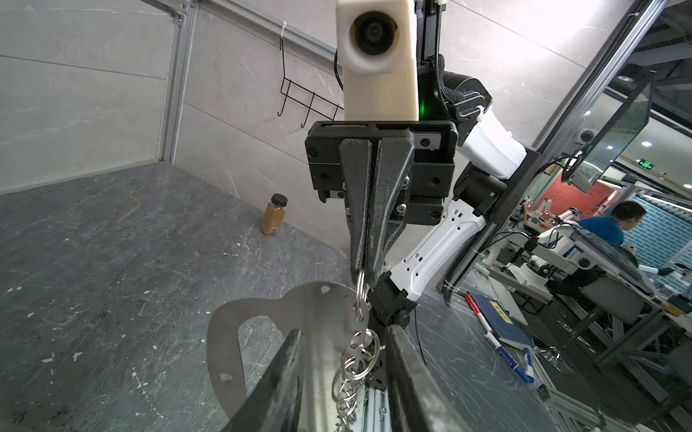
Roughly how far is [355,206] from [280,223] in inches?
23.42

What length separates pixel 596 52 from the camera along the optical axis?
56.7 cm

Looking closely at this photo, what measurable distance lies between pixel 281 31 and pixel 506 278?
128.3 centimetres

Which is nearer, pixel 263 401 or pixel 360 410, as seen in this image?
pixel 263 401

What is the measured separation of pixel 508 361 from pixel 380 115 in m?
0.78

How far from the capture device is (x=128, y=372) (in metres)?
0.32

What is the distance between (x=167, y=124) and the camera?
765 millimetres

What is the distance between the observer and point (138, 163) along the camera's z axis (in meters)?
0.72

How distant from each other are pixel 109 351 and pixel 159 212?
32.5 cm

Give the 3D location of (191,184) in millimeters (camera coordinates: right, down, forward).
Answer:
(-465, -58, 727)

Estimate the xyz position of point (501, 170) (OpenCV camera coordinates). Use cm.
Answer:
(24.8, -5.1, 38.4)

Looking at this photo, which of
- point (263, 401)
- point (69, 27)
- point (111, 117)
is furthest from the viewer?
point (111, 117)

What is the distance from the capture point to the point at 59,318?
335 mm

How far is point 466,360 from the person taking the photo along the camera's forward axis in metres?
0.60

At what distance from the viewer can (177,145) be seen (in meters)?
0.82

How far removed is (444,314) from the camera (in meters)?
0.72

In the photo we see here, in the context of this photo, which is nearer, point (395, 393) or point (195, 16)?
point (395, 393)

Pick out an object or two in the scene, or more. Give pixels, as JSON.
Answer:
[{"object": "keyring", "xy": [355, 360]}]
